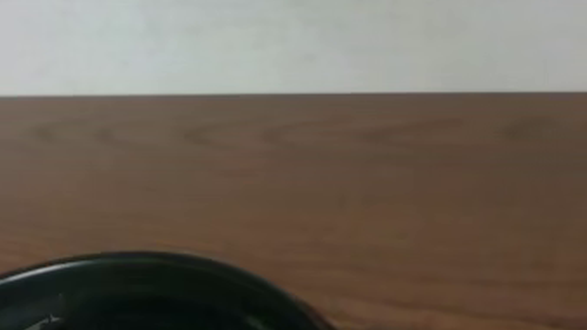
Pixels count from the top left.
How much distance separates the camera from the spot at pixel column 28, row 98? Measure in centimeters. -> ~79.1 cm
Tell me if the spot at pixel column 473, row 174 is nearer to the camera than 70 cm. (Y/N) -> Y
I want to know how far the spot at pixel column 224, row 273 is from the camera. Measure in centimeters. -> ~38.1 cm
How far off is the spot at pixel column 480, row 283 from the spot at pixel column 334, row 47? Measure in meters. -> ~0.344 m
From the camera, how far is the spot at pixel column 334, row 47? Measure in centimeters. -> ~61.2 cm
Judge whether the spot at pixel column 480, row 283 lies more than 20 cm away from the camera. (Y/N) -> Y
